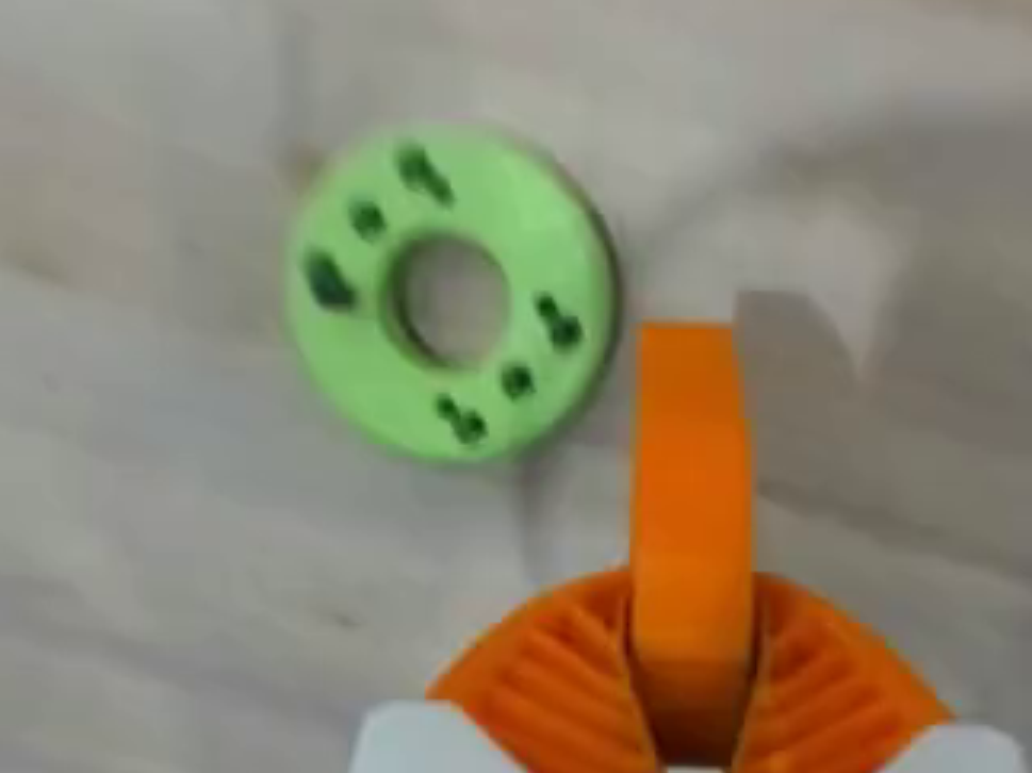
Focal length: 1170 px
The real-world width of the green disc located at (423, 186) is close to 91 mm.
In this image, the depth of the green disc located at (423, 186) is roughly 314 mm.
